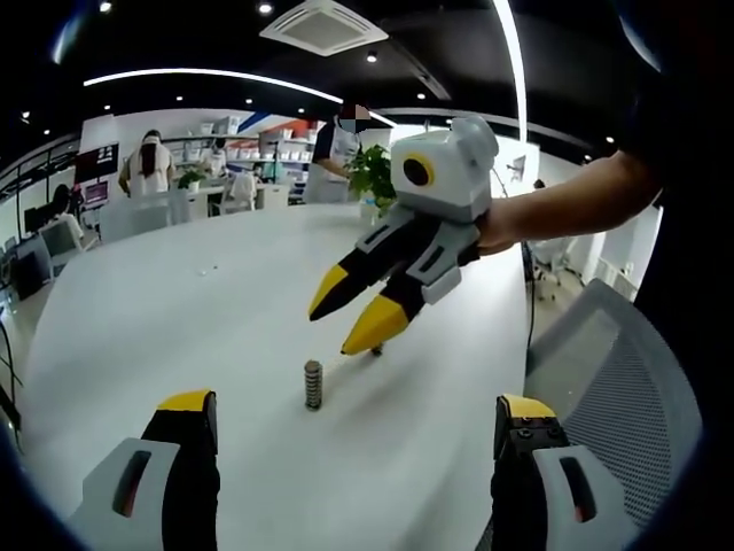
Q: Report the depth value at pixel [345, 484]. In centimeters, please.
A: 14.1 cm
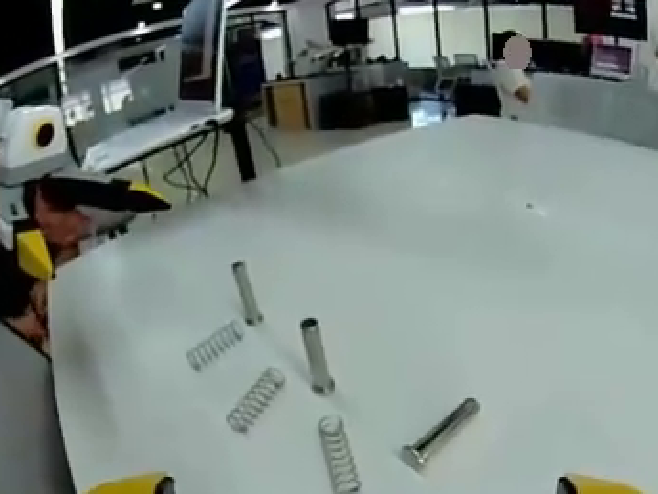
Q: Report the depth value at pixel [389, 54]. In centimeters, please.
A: 556.5 cm
